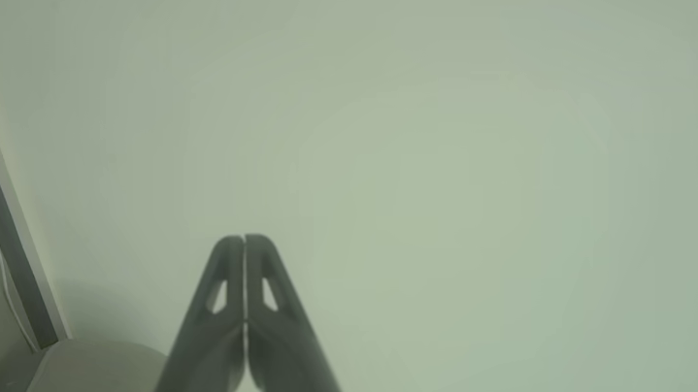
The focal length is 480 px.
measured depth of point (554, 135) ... 80.3 centimeters
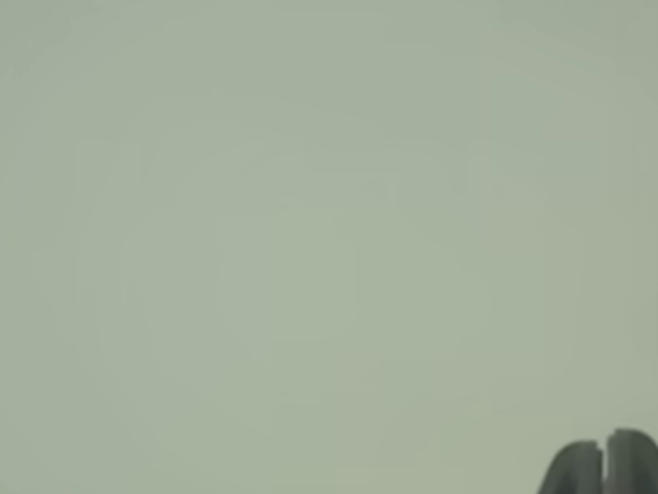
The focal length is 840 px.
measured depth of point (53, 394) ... 86.3 centimeters
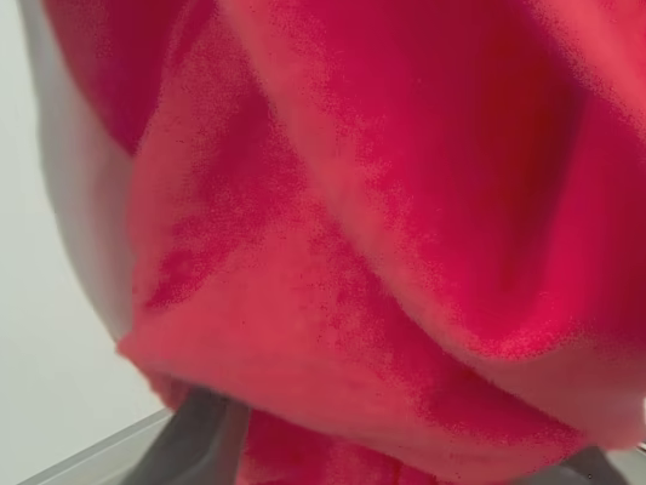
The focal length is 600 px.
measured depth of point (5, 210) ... 62.7 centimeters
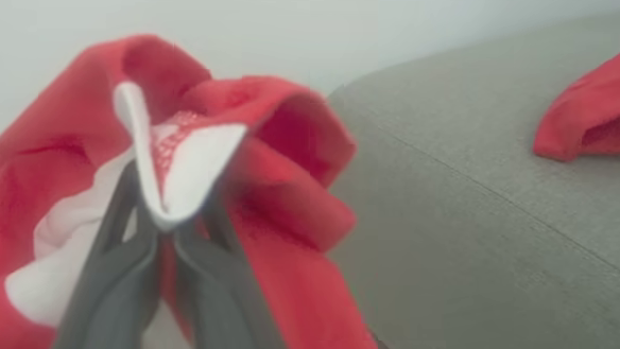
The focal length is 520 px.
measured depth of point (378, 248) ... 61.3 centimeters
